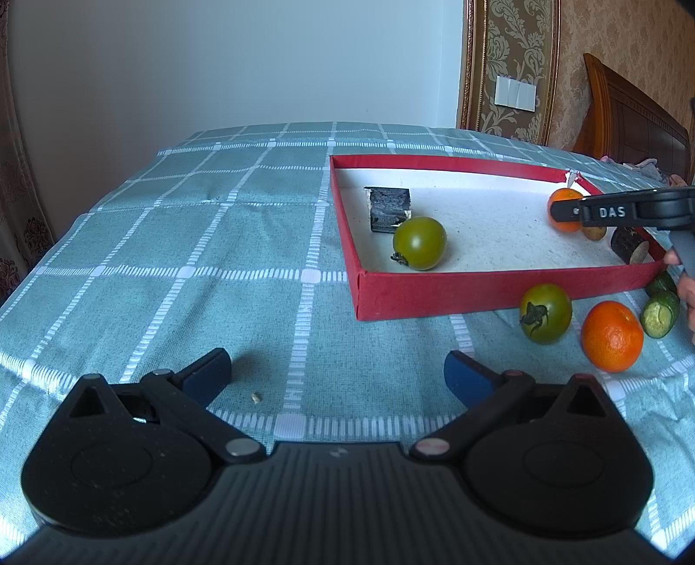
I'm about to grab the green tomato @ x=418, y=238. How wide is it? Give it in cm. -> 3.4 cm
How far back from the lens is the green tomato @ x=418, y=238? Give it in cm. -> 19.6 cm
What's the camera depth reading for the red-walled tray? Give it in cm. -> 32.3 cm
